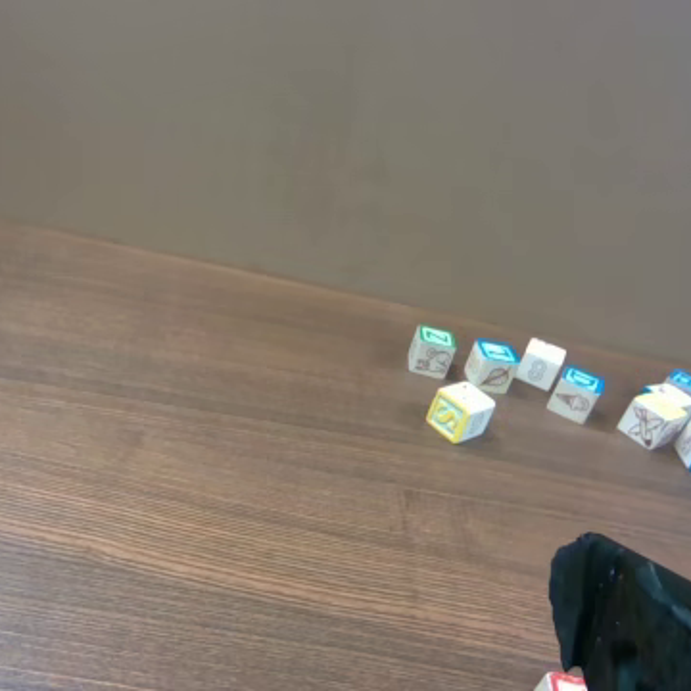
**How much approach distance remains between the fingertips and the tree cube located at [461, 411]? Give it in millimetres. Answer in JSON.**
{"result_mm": 293}

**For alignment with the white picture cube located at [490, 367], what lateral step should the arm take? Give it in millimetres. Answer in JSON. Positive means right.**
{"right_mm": 175}

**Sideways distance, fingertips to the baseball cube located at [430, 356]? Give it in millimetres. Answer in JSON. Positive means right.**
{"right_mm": 129}

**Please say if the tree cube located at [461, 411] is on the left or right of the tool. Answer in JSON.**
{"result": "right"}

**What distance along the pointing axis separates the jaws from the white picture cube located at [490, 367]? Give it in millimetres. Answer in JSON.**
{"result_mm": 369}

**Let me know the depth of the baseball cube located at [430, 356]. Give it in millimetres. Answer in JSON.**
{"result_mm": 501}

